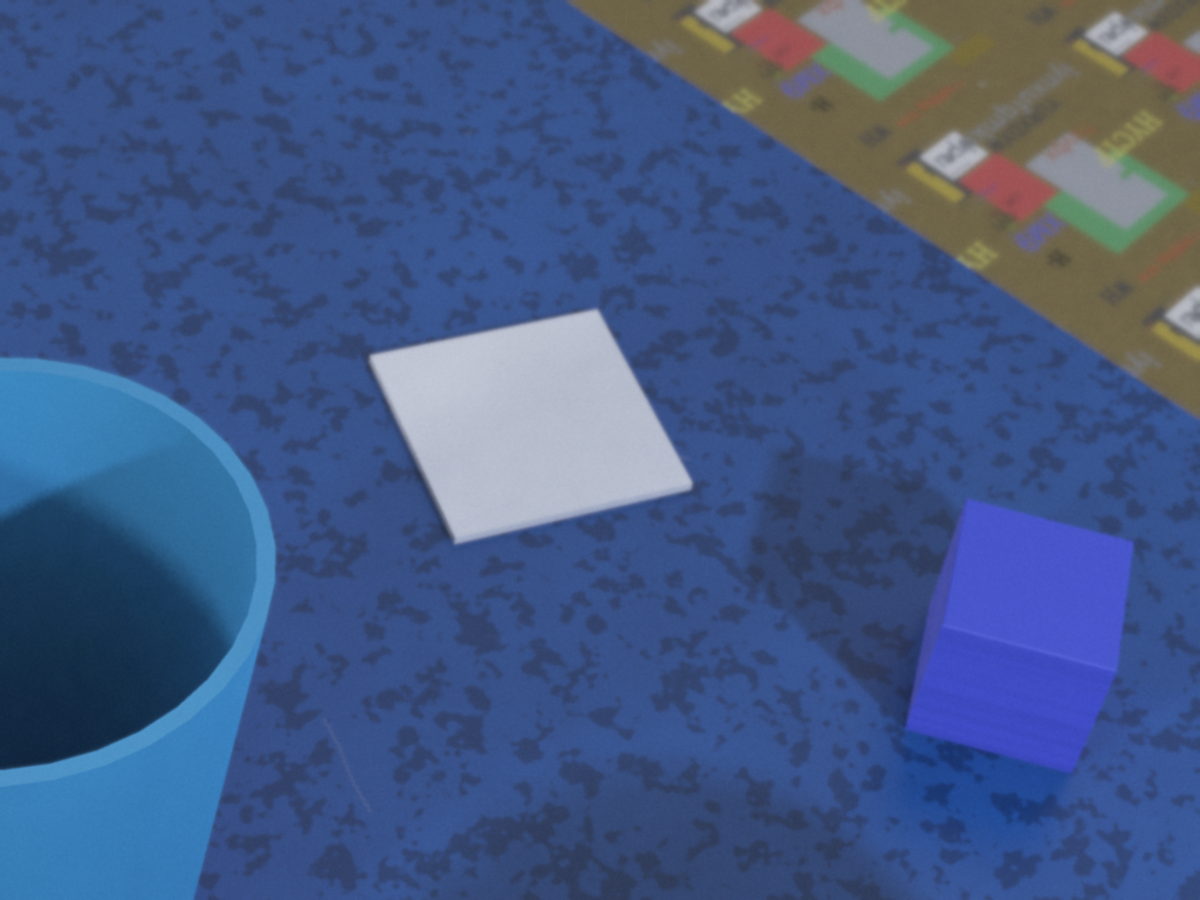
The estimated distance from the cube at (1021, 636) to the tile at (528, 425) is 12.8 cm.
The estimated distance from the spot at (962, 715) to the spot at (132, 746) is 20.5 cm.
The estimated distance from the spot at (159, 705) to the spot at (552, 741) is 8.9 cm.
The estimated distance from the spot at (144, 673) to the spot at (965, 551) is 16.8 cm.
The depth at the cube at (1021, 636) is 52.8 cm.
The tile at (528, 425) has a depth from the camera of 59.6 cm.
The estimated depth of the spot at (965, 551) from the camera is 54.2 cm.
